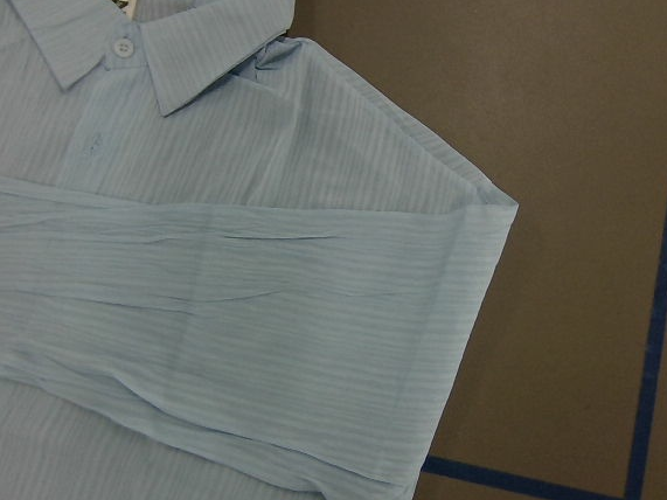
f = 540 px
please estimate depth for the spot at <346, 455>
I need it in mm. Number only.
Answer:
314
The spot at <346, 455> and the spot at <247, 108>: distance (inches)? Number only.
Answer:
8.7
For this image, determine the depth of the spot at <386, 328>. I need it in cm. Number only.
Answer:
32.7
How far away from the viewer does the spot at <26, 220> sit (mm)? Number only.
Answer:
337
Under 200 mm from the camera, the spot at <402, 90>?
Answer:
no
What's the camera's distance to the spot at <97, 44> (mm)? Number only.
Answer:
351
